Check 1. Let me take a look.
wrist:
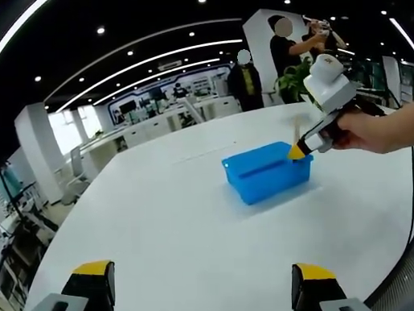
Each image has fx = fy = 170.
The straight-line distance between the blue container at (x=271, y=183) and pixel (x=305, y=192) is 7.5 cm.
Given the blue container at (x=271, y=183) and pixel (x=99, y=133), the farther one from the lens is pixel (x=99, y=133).
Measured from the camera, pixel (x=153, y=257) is 23.3 cm away.
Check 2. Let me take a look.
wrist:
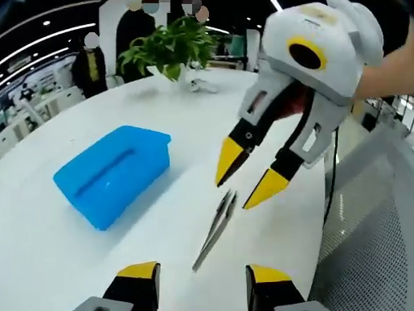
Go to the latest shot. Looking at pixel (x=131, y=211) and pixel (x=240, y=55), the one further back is pixel (x=240, y=55).
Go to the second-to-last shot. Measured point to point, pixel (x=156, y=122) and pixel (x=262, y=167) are 245.8 cm apart.
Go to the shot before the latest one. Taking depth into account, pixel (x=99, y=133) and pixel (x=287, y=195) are 576.8 cm apart.
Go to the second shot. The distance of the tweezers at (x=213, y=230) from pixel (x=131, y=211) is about 11.2 cm.
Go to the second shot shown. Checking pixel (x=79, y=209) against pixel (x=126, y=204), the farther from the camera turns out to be pixel (x=126, y=204).
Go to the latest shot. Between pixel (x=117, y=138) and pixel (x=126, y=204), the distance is 14.0 cm.
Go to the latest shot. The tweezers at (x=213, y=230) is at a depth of 18.3 cm.
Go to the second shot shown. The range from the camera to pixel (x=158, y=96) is 63.1 cm.
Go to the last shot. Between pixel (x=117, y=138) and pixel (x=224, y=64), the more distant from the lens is pixel (x=224, y=64).
